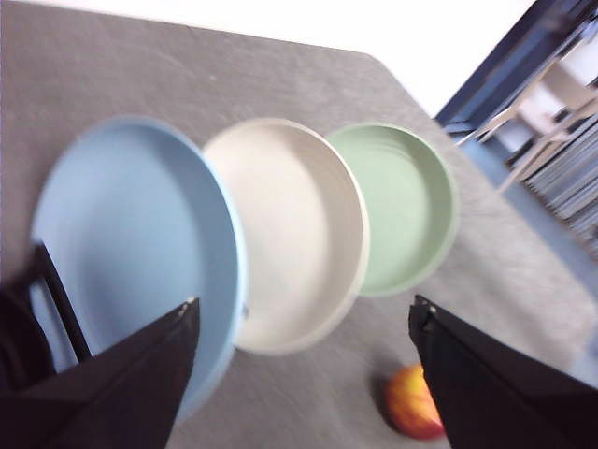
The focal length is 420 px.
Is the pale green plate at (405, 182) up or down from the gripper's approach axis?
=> Down
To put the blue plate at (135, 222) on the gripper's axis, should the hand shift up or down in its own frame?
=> Down
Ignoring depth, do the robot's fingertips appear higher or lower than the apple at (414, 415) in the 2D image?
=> Higher
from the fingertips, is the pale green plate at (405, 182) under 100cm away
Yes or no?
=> Yes
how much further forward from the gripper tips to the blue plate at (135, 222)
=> 174mm
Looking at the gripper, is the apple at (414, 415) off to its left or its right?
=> Right
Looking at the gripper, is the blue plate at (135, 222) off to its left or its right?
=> Left
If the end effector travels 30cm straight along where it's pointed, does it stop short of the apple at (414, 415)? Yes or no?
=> No
